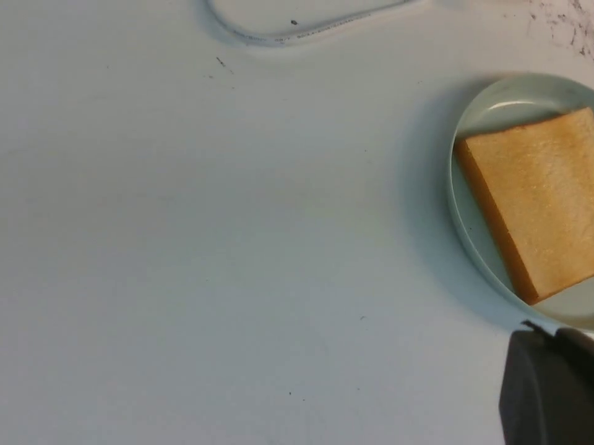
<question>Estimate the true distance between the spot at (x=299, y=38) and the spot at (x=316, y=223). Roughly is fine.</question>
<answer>0.13 m</answer>
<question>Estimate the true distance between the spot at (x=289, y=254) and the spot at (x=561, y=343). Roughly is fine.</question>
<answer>0.23 m</answer>
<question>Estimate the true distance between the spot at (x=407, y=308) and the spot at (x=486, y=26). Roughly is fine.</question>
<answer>0.24 m</answer>
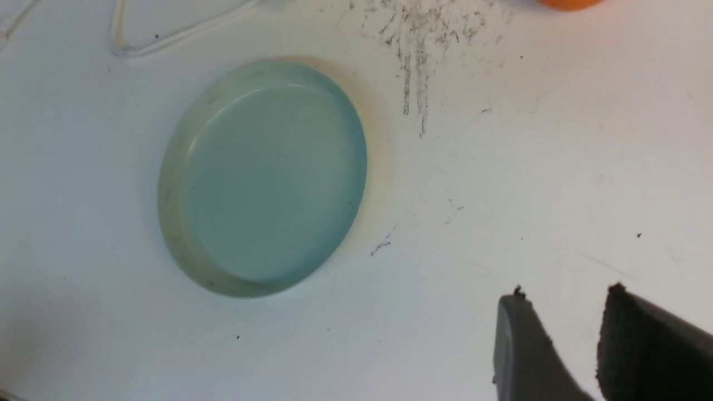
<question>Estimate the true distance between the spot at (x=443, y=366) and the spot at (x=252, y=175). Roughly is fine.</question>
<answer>0.21 m</answer>
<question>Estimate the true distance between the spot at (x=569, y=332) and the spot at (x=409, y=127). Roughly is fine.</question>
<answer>0.18 m</answer>
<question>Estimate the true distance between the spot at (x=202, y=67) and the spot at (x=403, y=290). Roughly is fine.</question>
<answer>0.28 m</answer>
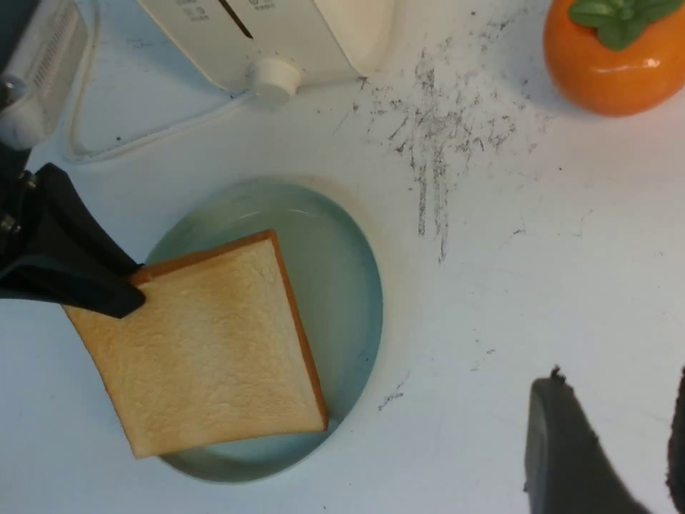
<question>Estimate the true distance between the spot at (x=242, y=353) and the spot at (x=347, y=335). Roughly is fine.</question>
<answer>0.06 m</answer>
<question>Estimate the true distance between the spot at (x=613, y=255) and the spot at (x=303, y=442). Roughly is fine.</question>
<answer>0.21 m</answer>
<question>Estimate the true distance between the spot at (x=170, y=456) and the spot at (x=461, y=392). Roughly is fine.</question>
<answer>0.19 m</answer>
